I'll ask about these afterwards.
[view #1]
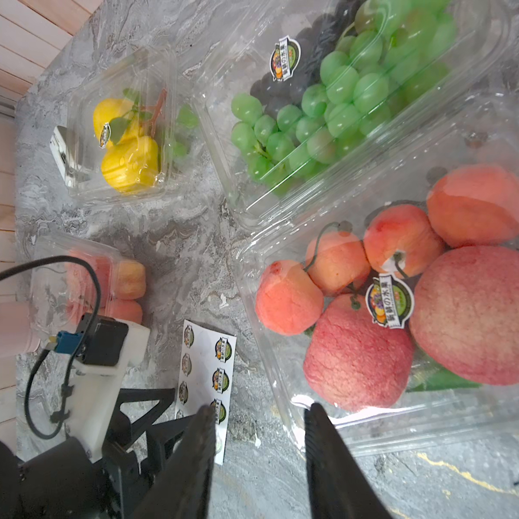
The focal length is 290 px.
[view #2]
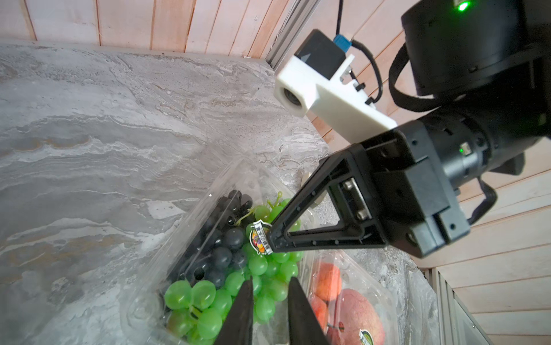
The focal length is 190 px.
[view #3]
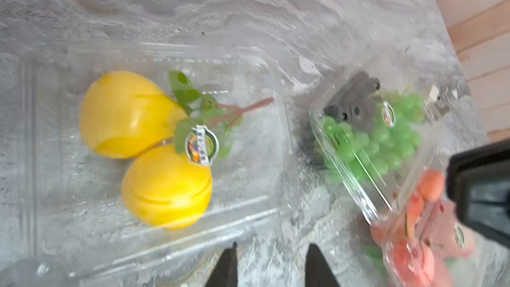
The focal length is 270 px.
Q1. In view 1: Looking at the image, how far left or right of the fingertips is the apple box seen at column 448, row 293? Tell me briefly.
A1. Maybe 85 millimetres right.

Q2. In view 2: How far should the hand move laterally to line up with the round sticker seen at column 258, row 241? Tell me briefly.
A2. 9 millimetres left.

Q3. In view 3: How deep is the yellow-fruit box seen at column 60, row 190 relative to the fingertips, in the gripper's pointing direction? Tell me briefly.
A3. Roughly 82 millimetres.

